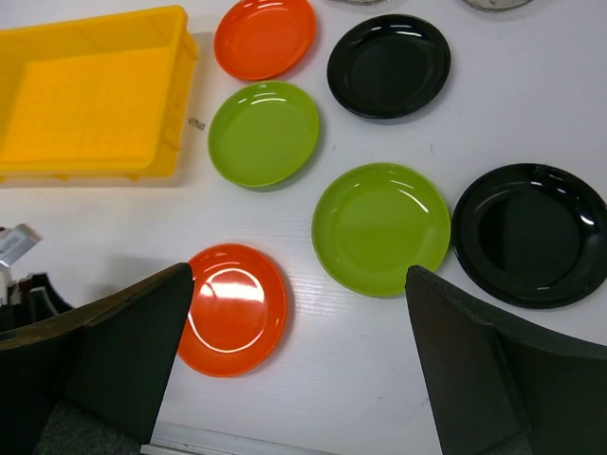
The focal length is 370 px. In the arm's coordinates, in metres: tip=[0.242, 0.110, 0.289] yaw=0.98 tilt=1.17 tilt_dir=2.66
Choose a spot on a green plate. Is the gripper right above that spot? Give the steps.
Green plate: at (382, 222)
Going straight down, the gripper lands at: (374, 312)
Gap right in the image ≈ 0.015 m
Gap up in the image ≈ 0.100 m
Image right, in the arm's axes = (cos(yaw), sin(yaw)) = (cos(0.98), sin(0.98)) = (0.557, 0.830)
Image up, in the arm's axes = (-sin(yaw), cos(yaw)) = (-0.830, 0.557)
Move = gap right × image right + gap up × image up = 0.015 × (0.557, 0.830) + 0.100 × (-0.830, 0.557) = (-0.075, 0.068) m
New position = tip + move = (0.242, 0.110) + (-0.075, 0.068) = (0.167, 0.178) m
Distance to move = √((-0.075)² + 0.068²) = 0.101 m
Lined up (within 0.02 m)? 0.101 ≥ 0.02, so no
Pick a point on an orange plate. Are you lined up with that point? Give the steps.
Orange plate: at (237, 317)
Going straight down, the gripper lands at: (374, 312)
Gap right in the image ≈ -0.158 m
Gap up in the image ≈ -0.003 m
Image right, in the arm's axes = (cos(yaw), sin(yaw)) = (cos(0.98), sin(0.98)) = (0.557, 0.830)
Image up, in the arm's axes = (-sin(yaw), cos(yaw)) = (-0.830, 0.557)
Move = gap right × image right + gap up × image up = -0.158 × (0.557, 0.830) + (-0.003) × (-0.830, 0.557) = (-0.086, -0.133) m
New position = tip + move = (0.242, 0.110) + (-0.086, -0.133) = (0.156, -0.023) m
Distance to move = √((-0.086)² + (-0.133)²) = 0.158 m
Lined up (within 0.02 m)? 0.158 ≥ 0.02, so no
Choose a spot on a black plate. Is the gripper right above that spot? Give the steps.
Black plate: at (529, 223)
Going straight down, the gripper lands at: (374, 312)
Gap right in the image ≈ 0.166 m
Gap up in the image ≈ 0.088 m
Image right, in the arm's axes = (cos(yaw), sin(yaw)) = (cos(0.98), sin(0.98)) = (0.557, 0.830)
Image up, in the arm's axes = (-sin(yaw), cos(yaw)) = (-0.830, 0.557)
Move = gap right × image right + gap up × image up = 0.166 × (0.557, 0.830) + 0.088 × (-0.830, 0.557) = (0.019, 0.187) m
New position = tip + move = (0.242, 0.110) + (0.019, 0.187) = (0.261, 0.297) m
Distance to move = √(0.019² + 0.187²) = 0.188 m
Lined up (within 0.02 m)? 0.188 ≥ 0.02, so no
